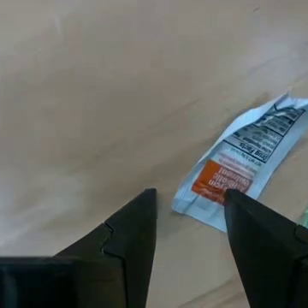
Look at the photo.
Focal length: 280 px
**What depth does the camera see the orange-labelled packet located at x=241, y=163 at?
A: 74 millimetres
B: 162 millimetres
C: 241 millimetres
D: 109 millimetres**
D

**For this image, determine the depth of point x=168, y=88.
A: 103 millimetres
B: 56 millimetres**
A

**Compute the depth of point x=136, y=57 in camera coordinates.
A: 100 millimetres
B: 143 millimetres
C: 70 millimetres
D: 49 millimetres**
A

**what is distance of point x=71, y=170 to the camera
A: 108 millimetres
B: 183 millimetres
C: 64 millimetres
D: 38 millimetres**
A

